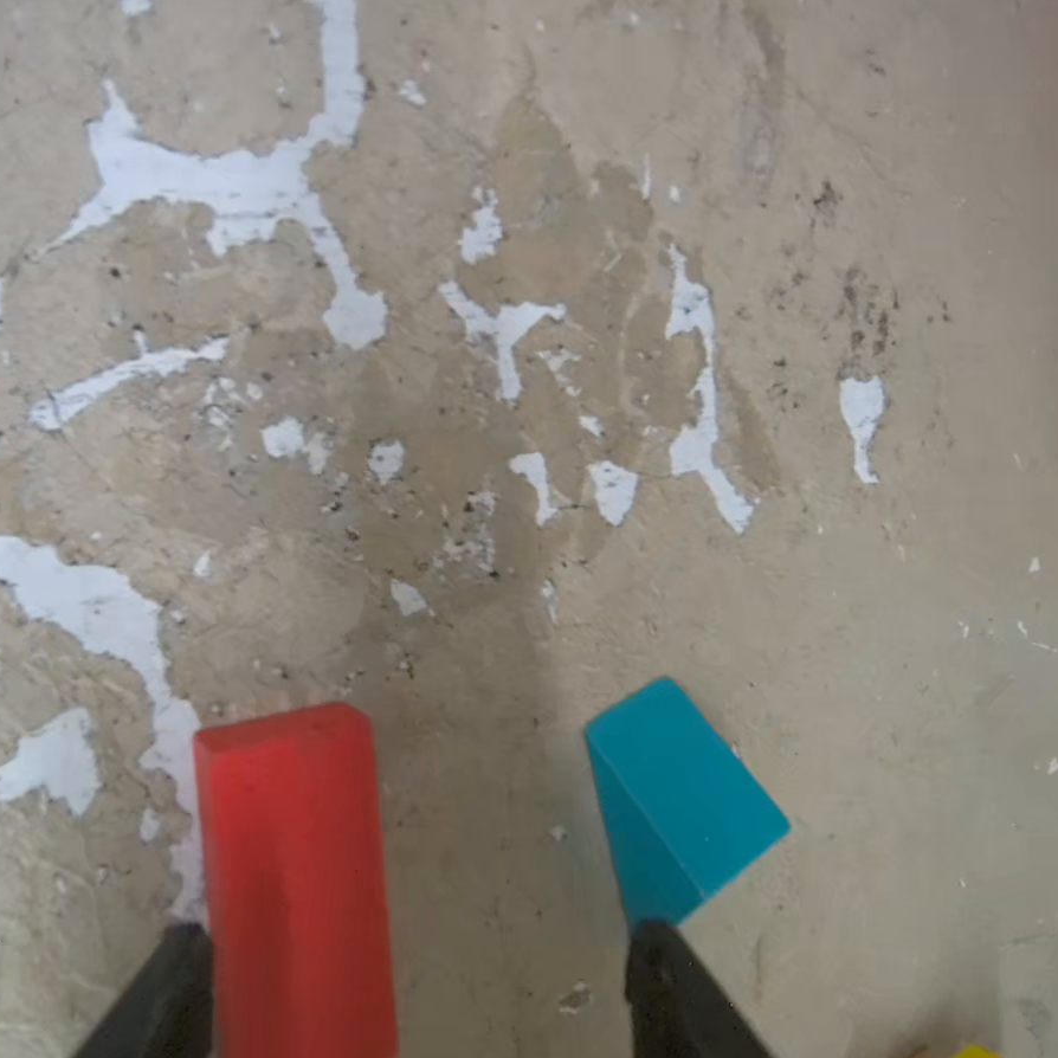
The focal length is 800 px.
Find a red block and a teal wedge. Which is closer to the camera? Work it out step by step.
Red block: pixel (300, 917), depth ≈ 13.6 cm
Teal wedge: pixel (678, 805), depth ≈ 17.7 cm
Comparison: 13.6 < 17.7
Answer: red block
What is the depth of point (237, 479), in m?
0.146
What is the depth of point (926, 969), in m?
0.255
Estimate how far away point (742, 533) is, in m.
0.211
